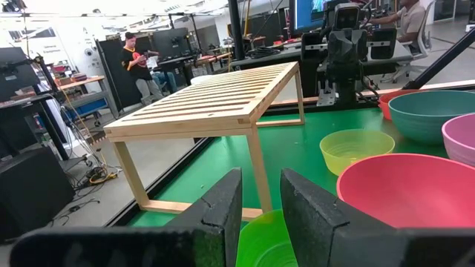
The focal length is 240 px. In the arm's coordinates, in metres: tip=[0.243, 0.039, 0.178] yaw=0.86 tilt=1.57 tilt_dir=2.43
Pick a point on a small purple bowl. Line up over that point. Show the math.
Small purple bowl: at (459, 127)
Going straight down, the gripper lands: below the image
Gap right in the image: about 0.306 m
Gap up in the image: about 0.248 m
Image right, in the arm's axes = (cos(yaw), sin(yaw)) = (cos(0.86), sin(0.86)) = (0.652, 0.758)
Image up, in the arm's axes = (-sin(yaw), cos(yaw)) = (-0.758, 0.652)
Move = gap right * image right + gap up * image up = 0.306 * (0.652, 0.758) + 0.248 * (-0.758, 0.652) = (0.012, 0.394) m
New position = tip + move = (0.243, 0.039) + (0.012, 0.394) = (0.255, 0.433) m
Length of the move = sqrt(0.012^2 + 0.394^2) = 0.394 m
Already lined up (within 0.02 m)? 0.394 >= 0.02, so no
